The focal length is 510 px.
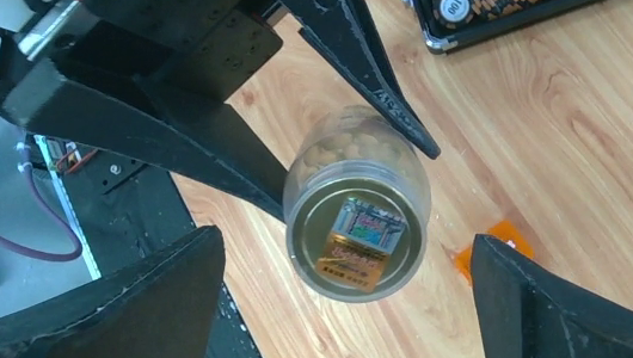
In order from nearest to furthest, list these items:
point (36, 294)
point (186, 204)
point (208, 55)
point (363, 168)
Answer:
point (363, 168)
point (208, 55)
point (186, 204)
point (36, 294)

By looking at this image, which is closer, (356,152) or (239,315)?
(356,152)

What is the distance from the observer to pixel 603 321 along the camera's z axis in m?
0.077

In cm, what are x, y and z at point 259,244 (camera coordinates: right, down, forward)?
(-5.5, 6.4, 51.3)

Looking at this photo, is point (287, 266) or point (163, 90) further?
point (287, 266)

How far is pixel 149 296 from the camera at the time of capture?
0.344 feet

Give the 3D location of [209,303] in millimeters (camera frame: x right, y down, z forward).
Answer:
(-28, 34, 141)

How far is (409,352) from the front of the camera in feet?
1.460

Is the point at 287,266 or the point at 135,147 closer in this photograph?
the point at 135,147

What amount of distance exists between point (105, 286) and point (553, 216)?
40.2 centimetres

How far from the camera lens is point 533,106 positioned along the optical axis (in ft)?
1.460

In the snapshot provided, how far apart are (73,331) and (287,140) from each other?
17.55 inches

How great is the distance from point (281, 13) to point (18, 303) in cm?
53.9

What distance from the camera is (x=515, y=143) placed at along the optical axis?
0.445 m

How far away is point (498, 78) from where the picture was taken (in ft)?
1.511

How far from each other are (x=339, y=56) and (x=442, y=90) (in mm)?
330

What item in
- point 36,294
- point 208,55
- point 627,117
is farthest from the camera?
point 36,294

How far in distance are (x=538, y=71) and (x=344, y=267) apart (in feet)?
1.250

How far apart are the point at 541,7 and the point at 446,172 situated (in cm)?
16.6

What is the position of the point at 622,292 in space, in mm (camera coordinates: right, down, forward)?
(250, 93, 394)

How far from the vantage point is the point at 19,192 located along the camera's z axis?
2.051ft

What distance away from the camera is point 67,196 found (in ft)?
1.972

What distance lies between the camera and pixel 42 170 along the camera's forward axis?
0.622 metres
